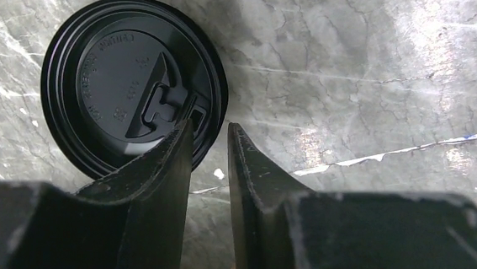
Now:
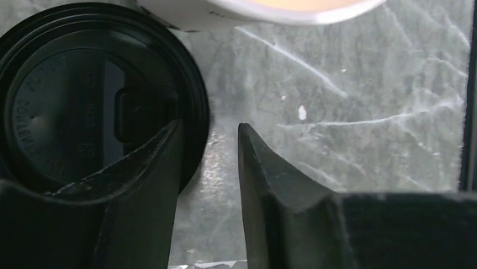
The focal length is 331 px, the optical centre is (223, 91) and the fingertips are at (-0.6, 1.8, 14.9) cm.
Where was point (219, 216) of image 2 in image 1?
[347, 113]
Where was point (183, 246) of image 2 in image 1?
[317, 149]
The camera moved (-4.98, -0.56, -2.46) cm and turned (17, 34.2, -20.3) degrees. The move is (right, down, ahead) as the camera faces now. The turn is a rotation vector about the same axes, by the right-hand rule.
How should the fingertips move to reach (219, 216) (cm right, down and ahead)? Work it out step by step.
Same point in image 1: (347, 113)
Lens distortion: small
With the camera's turn undone = (347, 113) rotated by (-17, -34.2, 20.3) degrees = (112, 224)
Parallax in x = 112 - 219 = -107 px
Pixels from centre = 112 - 223 = -111 px
Depth = (focal length * move right - pixels from centre * move ahead) / parallax = (331 * (-4.98) - (-111) * (-2.46)) / (-107) = (-1648.38 - 273.06) / (-107) = -1921.44 / (-107) = 18.0 cm
Right of the camera = (x - centre x) * depth / focal length = (219 - 223) * 18.0 / 331 = -0.2 cm
Down from the camera = (y - centre y) * depth / focal length = (216 - 91) * 18.0 / 331 = 6.8 cm
From the fingertips = (right, down, depth) - fingertips = (-0.2, 6.8, 18.0) - (-0.6, 1.8, 14.9) = (0.4, 5.0, 3.1) cm
Between the fingers? no
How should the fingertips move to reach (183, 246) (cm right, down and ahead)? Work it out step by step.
Same point in image 1: (317, 149)
Lens distortion: small
With the camera's turn undone = (317, 149) rotated by (-17, -34.2, 20.3) degrees = (64, 260)
Parallax in x = 64 - 183 = -119 px
Pixels from centre = 64 - 223 = -159 px
Depth = (focal length * move right - pixels from centre * move ahead) / parallax = (331 * (-4.98) - (-159) * (-2.46)) / (-119) = (-1648.38 - 391.14) / (-119) = -2039.52 / (-119) = 17.1 cm
Right of the camera = (x - centre x) * depth / focal length = (183 - 223) * 17.1 / 331 = -2.1 cm
Down from the camera = (y - centre y) * depth / focal length = (246 - 91) * 17.1 / 331 = 8.0 cm
From the fingertips = (right, down, depth) - fingertips = (-2.1, 8.0, 17.1) - (-0.6, 1.8, 14.9) = (-1.5, 6.2, 2.2) cm
Between the fingers? no
